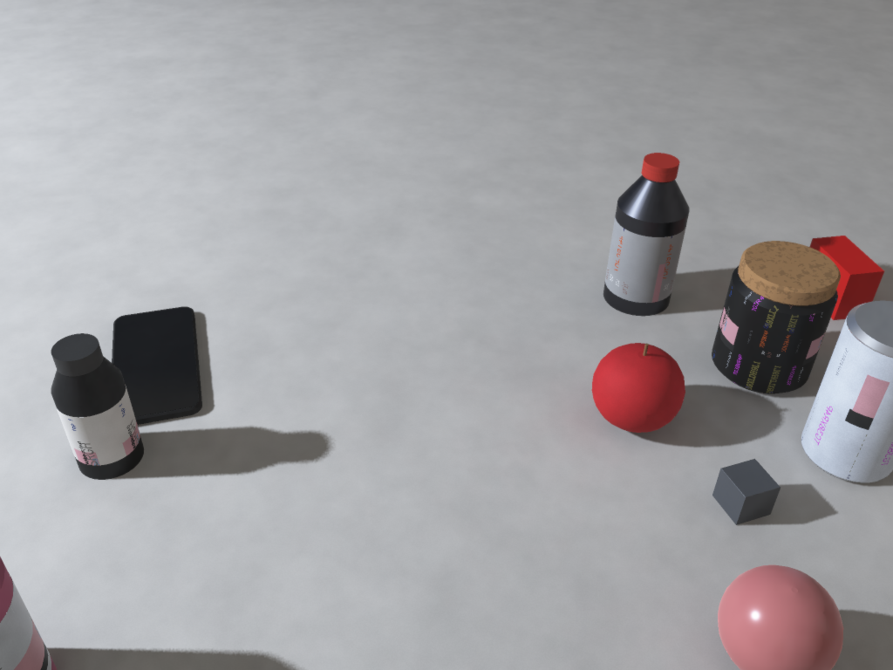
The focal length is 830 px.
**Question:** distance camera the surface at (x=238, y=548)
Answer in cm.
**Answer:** 55.1 centimetres

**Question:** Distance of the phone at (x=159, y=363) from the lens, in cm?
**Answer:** 68.9 centimetres

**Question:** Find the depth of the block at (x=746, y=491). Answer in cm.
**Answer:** 55.9 centimetres

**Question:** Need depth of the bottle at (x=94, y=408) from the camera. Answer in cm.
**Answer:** 55.8 centimetres

